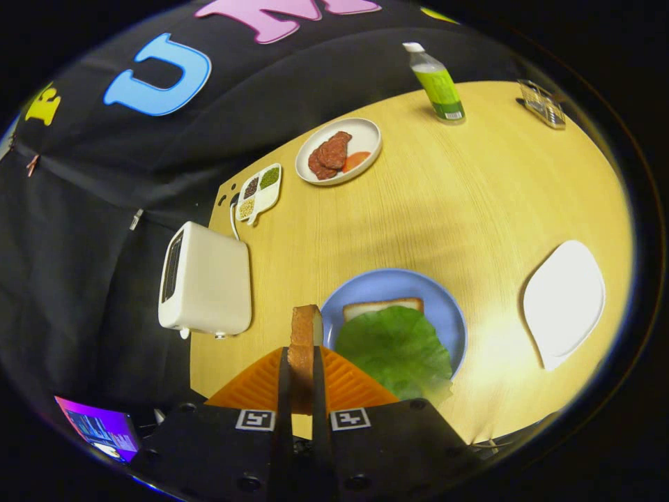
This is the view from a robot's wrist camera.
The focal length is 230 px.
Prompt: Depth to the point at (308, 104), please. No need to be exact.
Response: 49 centimeters

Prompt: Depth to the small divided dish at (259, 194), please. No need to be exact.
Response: 54 centimeters

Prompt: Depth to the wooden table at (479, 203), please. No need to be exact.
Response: 27 centimeters

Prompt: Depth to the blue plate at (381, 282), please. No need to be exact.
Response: 29 centimeters

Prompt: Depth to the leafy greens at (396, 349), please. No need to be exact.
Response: 23 centimeters

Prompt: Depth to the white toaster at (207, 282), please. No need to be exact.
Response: 34 centimeters

